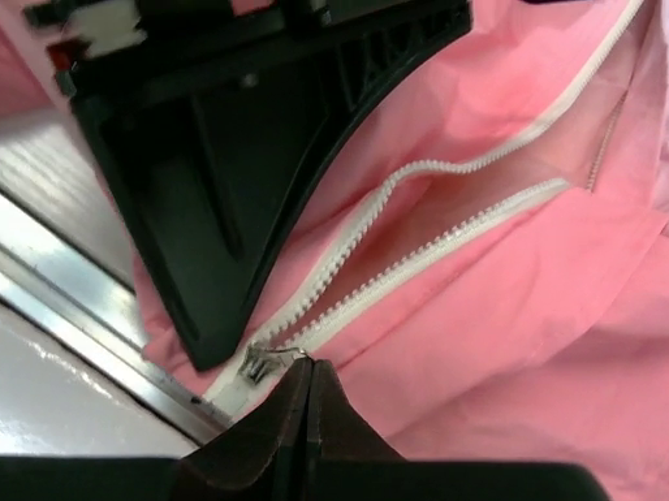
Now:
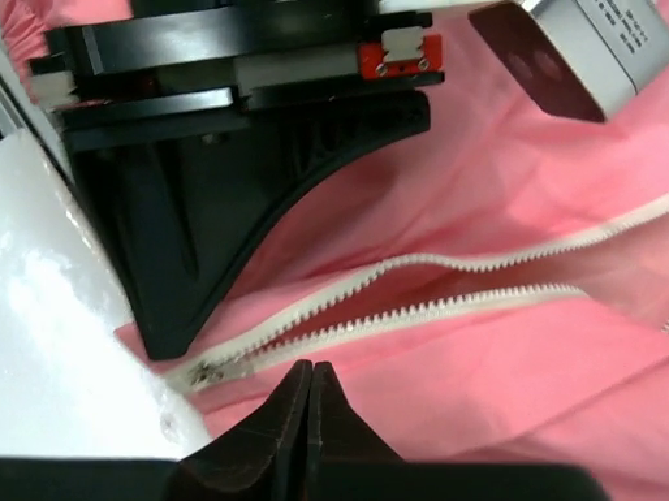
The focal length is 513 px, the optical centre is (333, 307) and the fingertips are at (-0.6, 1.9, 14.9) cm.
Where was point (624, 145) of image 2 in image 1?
[519, 51]
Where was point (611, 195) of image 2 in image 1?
[527, 97]
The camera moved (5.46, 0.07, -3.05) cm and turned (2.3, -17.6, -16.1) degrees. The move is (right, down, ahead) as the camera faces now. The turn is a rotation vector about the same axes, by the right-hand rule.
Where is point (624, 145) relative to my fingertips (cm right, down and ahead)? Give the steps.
Same point in image 1: (519, 51)
Lens distortion: small
Without the rotation = (519, 51) rotated by (-2.3, 17.6, 16.1) degrees = (799, 123)
Disparity in x = 799 − 624 = 175 px
Pixels from centre = 799 − 333 = 466 px
Depth = (focal length × move right − pixels from centre × move ahead) / disparity = (513 × 5.46 − 466 × (-3.05)) / 175 = (2800.98 − (-1421.3)) / 175 = 4222.28 / 175 = 24.1 cm
Right of the camera ≈ 13.9 cm
Down from the camera ≈ -7.7 cm
From the fingertips = (right, down, depth) − fingertips = (13.9, -7.7, 24.1) − (-0.6, 1.9, 14.9) = (14.5, -9.6, 9.2) cm
Between the fingers? no
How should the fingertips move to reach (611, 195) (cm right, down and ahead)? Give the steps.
Same point in image 1: (527, 97)
Lens distortion: small
Without the rotation = (527, 97) rotated by (-2.3, 17.6, 16.1) degrees = (795, 178)
Disparity in x = 795 − 611 = 184 px
Pixels from centre = 795 − 333 = 462 px
Depth = (focal length × move right − pixels from centre × move ahead) / disparity = (513 × 5.46 − 462 × (-3.05)) / 184 = (2800.98 − (-1409.1)) / 184 = 4210.08 / 184 = 22.9 cm
Right of the camera ≈ 12.6 cm
Down from the camera ≈ -5.0 cm
From the fingertips = (right, down, depth) − fingertips = (12.6, -5.0, 22.9) − (-0.6, 1.9, 14.9) = (13.2, -6.9, 8.0) cm
Between the fingers? no
